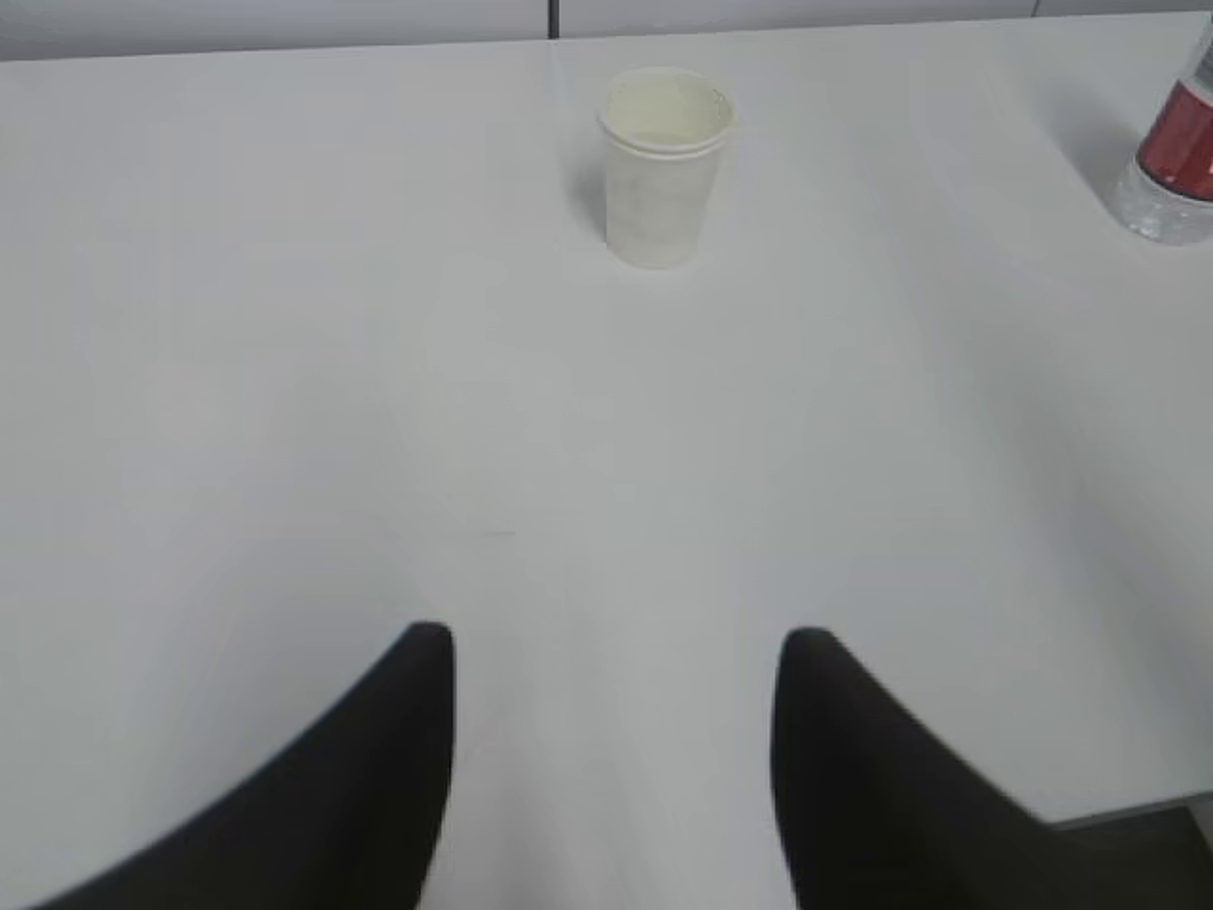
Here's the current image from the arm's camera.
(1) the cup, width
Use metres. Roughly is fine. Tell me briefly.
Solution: The width across the cup works out to 0.06 meters.
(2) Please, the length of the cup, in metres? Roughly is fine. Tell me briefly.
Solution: From one end to the other, the cup is roughly 0.10 meters.
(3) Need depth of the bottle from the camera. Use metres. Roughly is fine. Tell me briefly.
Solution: In this image, the depth of the bottle is roughly 0.52 meters.
